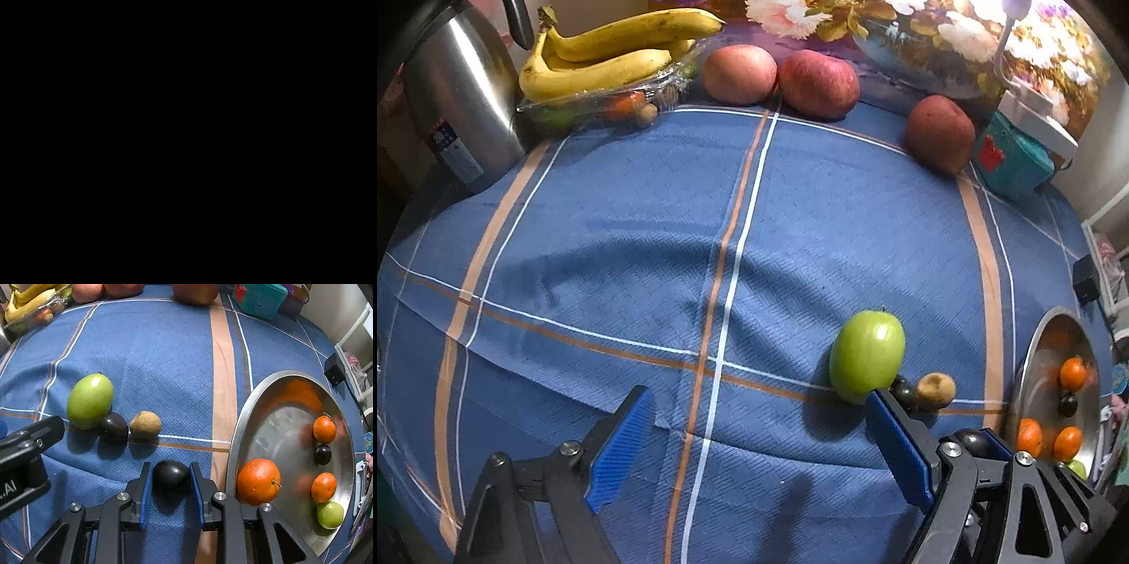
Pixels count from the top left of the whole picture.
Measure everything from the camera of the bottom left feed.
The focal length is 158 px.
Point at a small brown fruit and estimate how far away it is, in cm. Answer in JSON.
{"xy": [145, 425], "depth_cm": 12.1}
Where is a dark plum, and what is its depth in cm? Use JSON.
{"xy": [114, 425], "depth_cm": 11.8}
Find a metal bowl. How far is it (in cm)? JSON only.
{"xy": [247, 414], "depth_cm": 11.2}
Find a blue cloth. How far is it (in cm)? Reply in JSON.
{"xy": [159, 357], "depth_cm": 15.9}
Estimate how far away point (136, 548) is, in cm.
10.9
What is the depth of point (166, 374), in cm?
15.3
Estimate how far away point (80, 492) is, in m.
0.122
